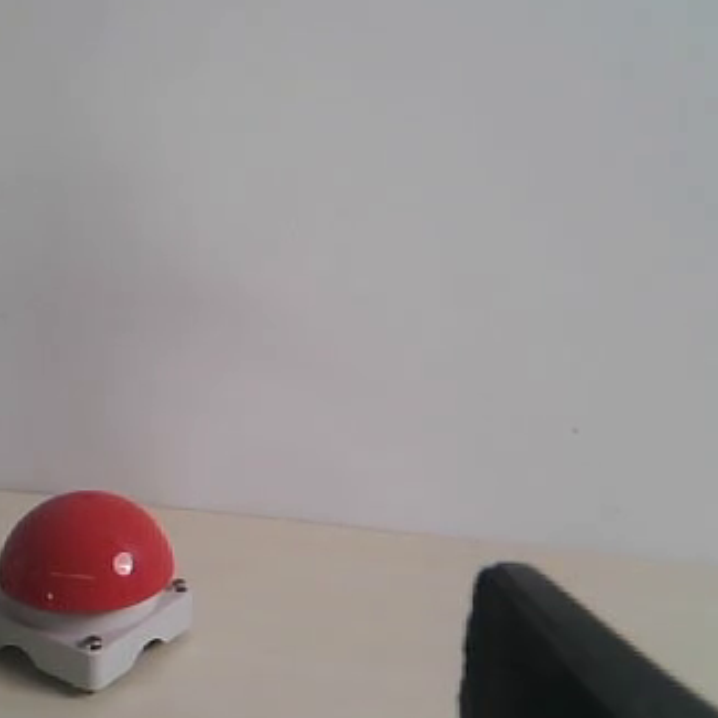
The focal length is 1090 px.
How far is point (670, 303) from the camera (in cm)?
62.9
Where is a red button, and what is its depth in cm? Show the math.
Pixel: (89, 555)
Endpoints: (1, 552), (171, 552)
Span in the image = 171 − 1 = 170 px
Real span ≈ 8.5 cm
Distance = focal length × real span / span in the image = 1090 × 8.5 / 170 = 54.5 cm
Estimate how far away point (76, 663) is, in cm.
51.5
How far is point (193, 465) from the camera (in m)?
0.718
